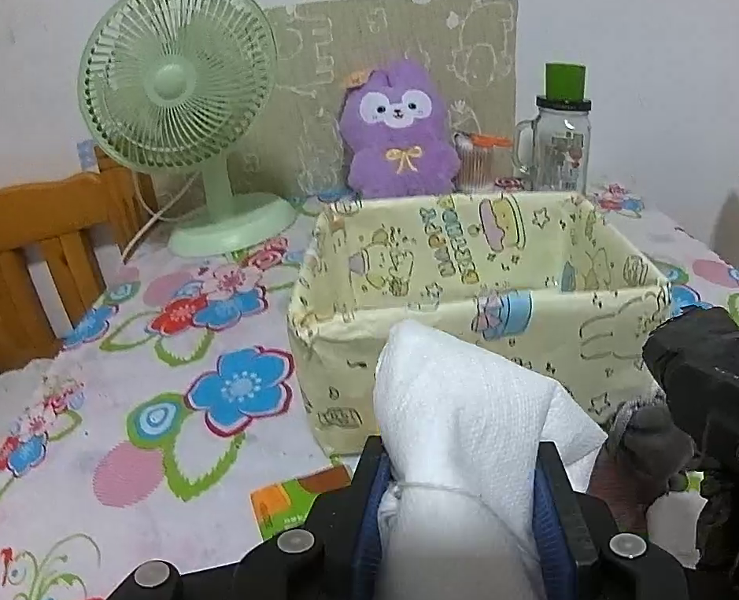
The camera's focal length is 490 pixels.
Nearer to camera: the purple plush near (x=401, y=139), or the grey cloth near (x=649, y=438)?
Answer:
the grey cloth
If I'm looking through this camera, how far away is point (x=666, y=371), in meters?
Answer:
0.125 m
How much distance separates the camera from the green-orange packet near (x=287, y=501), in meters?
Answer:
0.220 m
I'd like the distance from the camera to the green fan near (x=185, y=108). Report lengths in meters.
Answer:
0.434 m
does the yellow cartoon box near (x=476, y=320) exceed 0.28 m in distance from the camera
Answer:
no
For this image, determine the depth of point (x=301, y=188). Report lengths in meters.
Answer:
0.715 m
